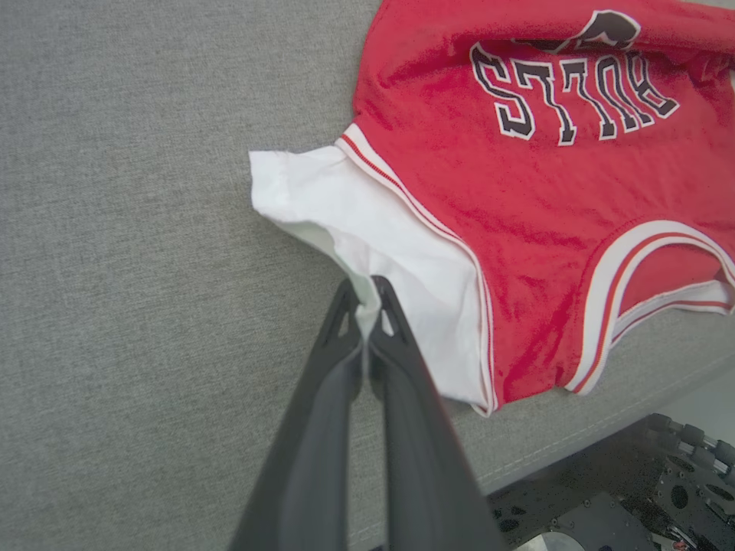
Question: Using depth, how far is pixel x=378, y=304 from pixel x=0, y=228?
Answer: Around 0.176 meters

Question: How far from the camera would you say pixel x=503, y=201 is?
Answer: Around 0.209 meters

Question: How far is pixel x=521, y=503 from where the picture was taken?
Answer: Around 0.433 meters

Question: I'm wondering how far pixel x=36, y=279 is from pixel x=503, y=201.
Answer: Around 0.230 meters

